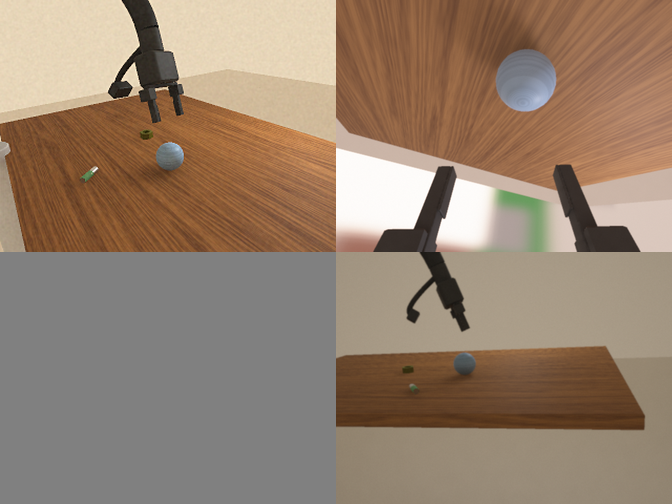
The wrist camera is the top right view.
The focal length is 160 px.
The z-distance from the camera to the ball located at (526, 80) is 134 millimetres.
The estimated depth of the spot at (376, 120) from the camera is 343 millimetres.
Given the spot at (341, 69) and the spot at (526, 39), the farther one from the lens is the spot at (341, 69).
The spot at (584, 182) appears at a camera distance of 482 millimetres.
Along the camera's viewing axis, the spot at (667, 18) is 129 millimetres out.
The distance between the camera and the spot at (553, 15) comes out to 139 millimetres.
